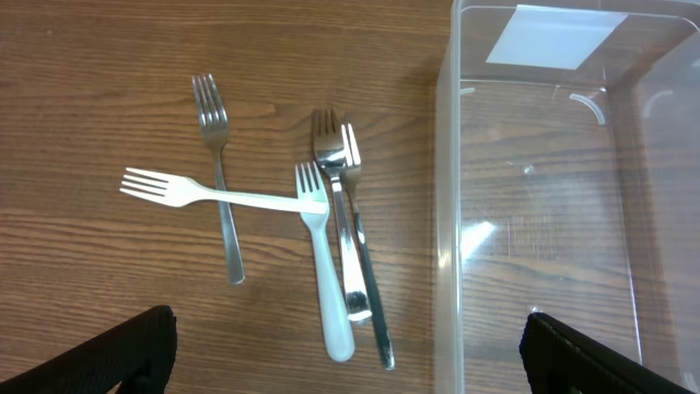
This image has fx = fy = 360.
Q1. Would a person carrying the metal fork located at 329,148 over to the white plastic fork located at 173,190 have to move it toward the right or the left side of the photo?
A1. Left.

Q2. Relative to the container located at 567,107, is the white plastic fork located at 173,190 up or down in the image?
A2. Down.

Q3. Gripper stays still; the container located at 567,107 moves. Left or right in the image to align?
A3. Left.

